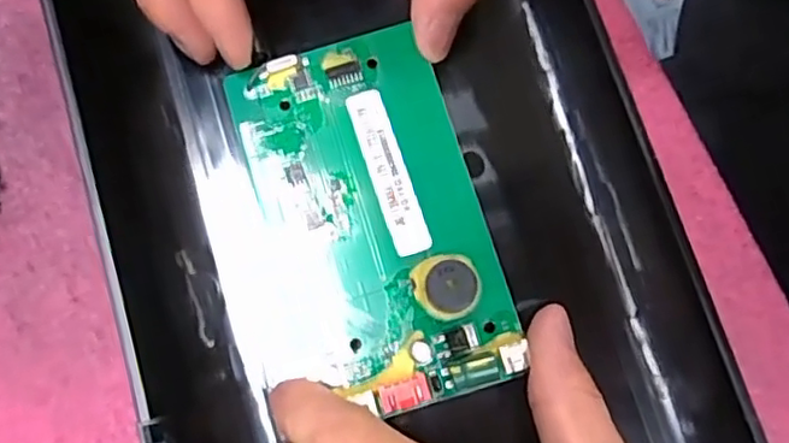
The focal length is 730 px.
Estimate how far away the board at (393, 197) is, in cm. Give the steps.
Edges: (301, 51), (411, 409)
True size: about 10.5 cm
Apparent size = sqrt((411 - 301)^2 + (409 - 51)^2) = 375 px
Distance = focal length * true size / apparent size = 730 * 10.5 / 375 = 20.4 cm
